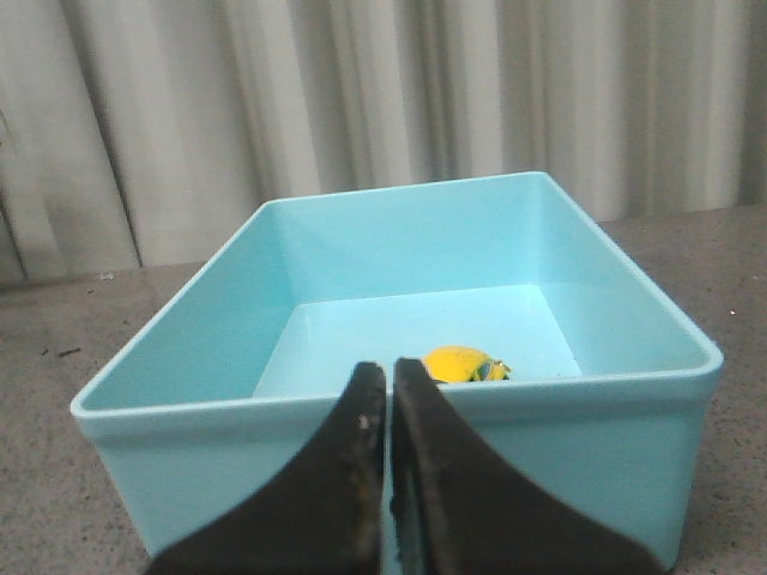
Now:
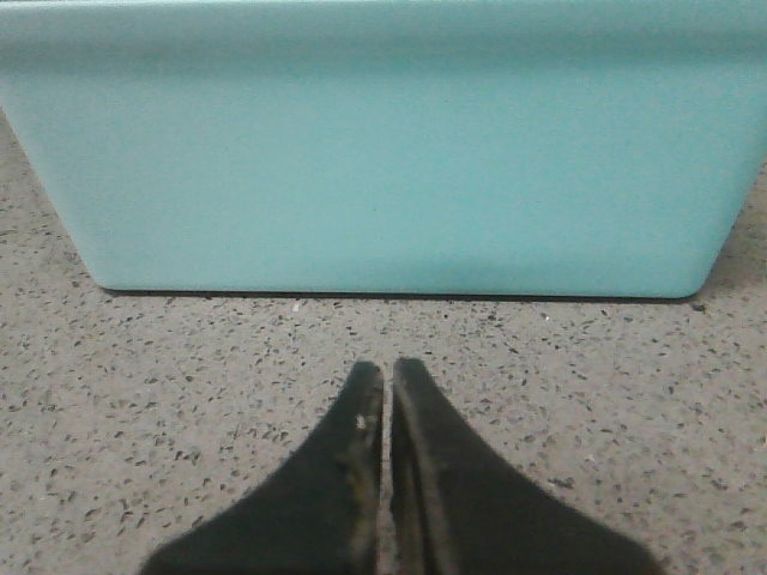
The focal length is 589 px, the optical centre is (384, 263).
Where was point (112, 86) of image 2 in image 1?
[190, 452]
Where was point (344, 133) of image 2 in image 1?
hidden
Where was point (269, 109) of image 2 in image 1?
hidden
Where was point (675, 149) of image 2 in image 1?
[618, 472]
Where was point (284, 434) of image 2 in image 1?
out of view
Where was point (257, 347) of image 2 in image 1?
out of view
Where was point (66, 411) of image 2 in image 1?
out of view
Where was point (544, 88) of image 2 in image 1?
[508, 438]
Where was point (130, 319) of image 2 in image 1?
out of view
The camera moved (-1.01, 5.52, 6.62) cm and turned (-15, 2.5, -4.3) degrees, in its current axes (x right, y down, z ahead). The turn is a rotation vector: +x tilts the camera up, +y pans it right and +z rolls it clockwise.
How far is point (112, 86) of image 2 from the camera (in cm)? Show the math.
Same point in image 1: (190, 452)
Lens distortion: small
With the camera's turn undone = (190, 452) rotated by (15, -2.5, 4.3) degrees = (163, 278)
Parallax in y = 278 - 86 = 192 px
Pixels from centre = 278 - 263 = 15 px
Depth = (focal length · move down - pixels from centre · move ahead) / parallax = (589 · 5.52 - 15 · 6.62) / 192 = (3251.28 - 99.3) / 192 = 3151.98 / 192 = 16.4 cm
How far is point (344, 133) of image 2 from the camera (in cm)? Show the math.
Same point in image 1: hidden, so can't triangulate
Depth ≈ 17.2 cm
